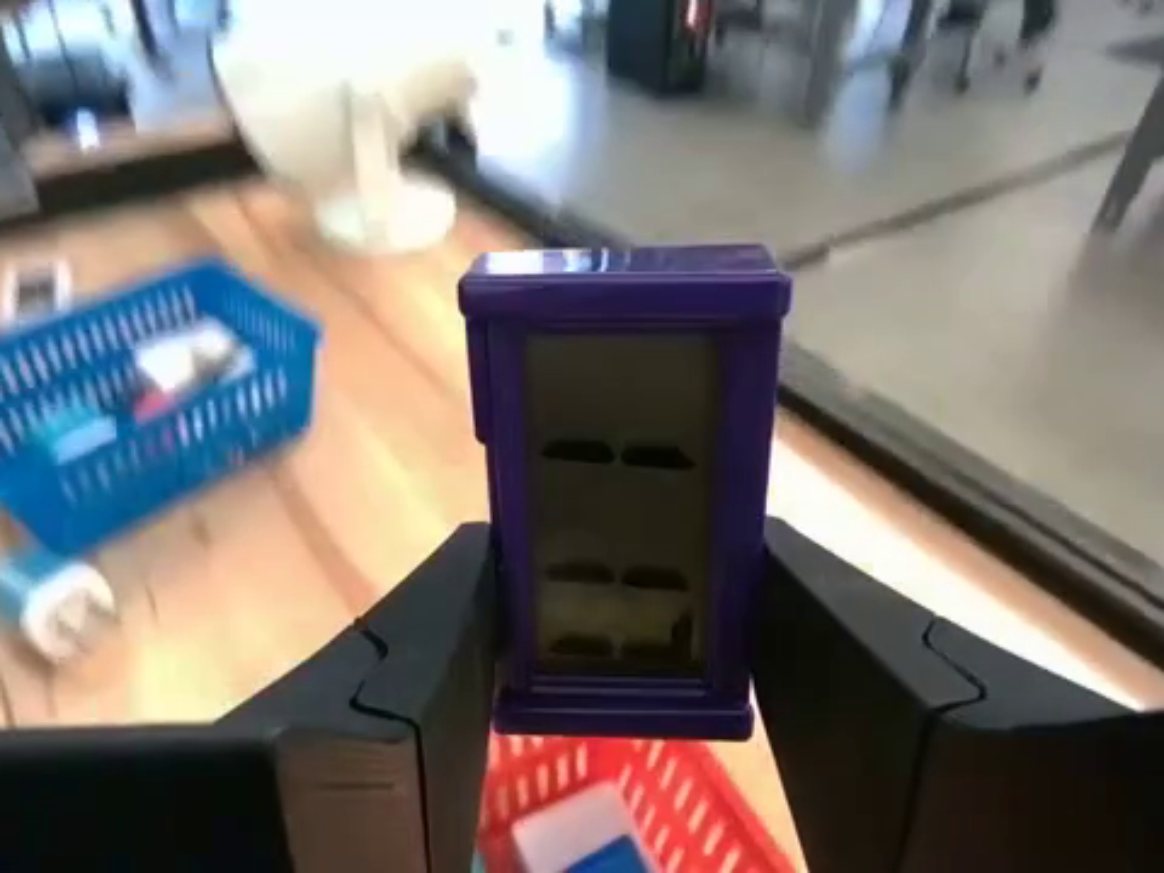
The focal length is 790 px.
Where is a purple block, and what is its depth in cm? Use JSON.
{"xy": [624, 474], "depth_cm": 9.5}
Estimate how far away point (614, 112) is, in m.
3.190
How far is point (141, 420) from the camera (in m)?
0.318
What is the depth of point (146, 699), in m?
0.284
